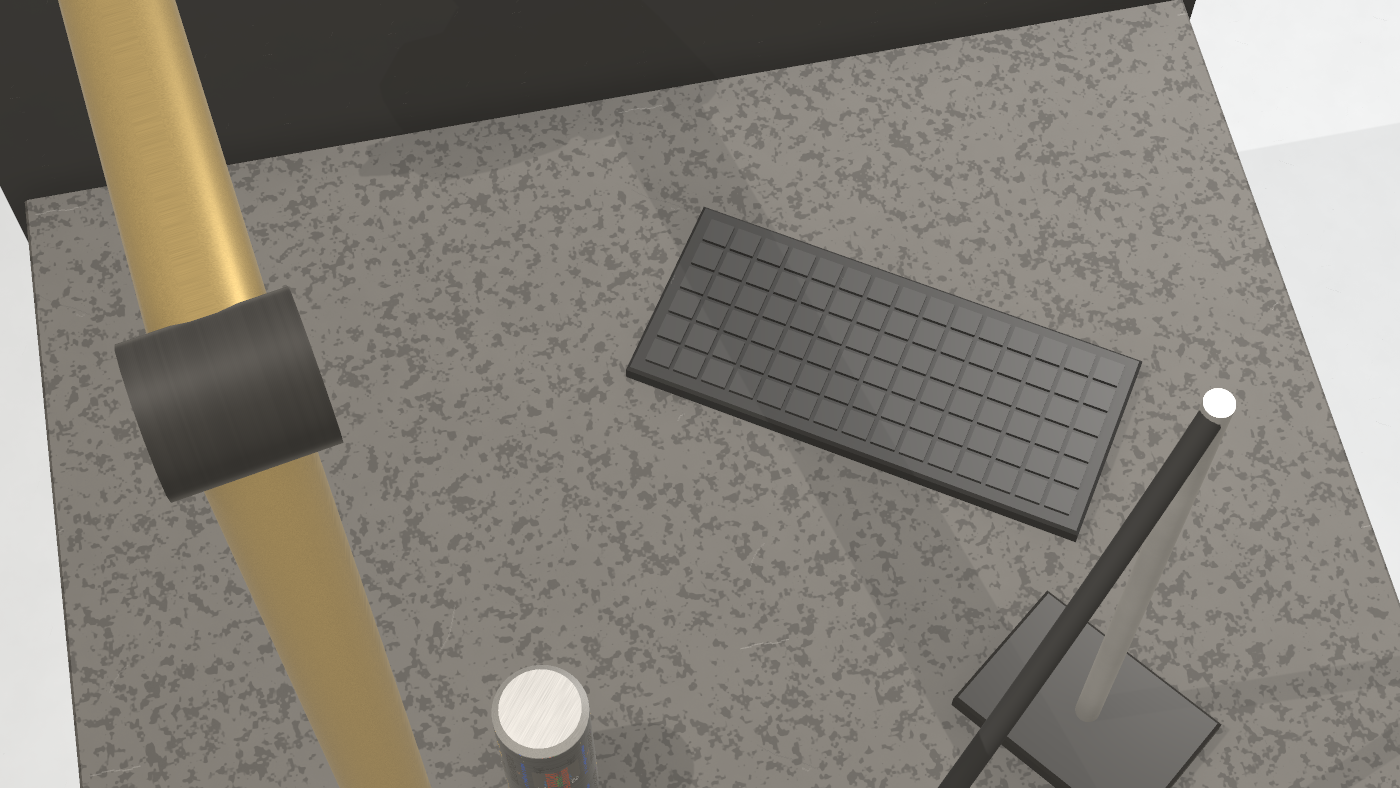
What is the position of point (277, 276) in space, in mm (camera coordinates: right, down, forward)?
(-275, -77, 1573)

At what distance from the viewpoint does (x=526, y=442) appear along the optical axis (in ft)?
4.984

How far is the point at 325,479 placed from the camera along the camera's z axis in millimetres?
828

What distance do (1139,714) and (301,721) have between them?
49.7 cm

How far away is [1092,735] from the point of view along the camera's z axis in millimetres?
1417

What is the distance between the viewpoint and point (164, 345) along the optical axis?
2.426 ft

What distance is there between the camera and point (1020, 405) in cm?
151.1

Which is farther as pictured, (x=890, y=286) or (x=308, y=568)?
(x=890, y=286)

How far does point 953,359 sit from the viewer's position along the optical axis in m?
1.529

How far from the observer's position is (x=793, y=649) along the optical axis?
4.780ft

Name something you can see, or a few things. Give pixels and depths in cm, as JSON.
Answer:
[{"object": "keyboard", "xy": [887, 372], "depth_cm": 152.1}]

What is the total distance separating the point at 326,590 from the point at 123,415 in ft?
2.288

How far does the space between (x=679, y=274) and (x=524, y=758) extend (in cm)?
38.6

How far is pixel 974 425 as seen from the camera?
1.508m

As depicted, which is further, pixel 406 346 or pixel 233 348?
pixel 406 346

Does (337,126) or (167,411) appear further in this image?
(337,126)

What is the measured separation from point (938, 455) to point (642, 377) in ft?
0.635

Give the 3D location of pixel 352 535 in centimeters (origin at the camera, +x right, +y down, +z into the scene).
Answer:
(-21.5, 8.7, 149.1)
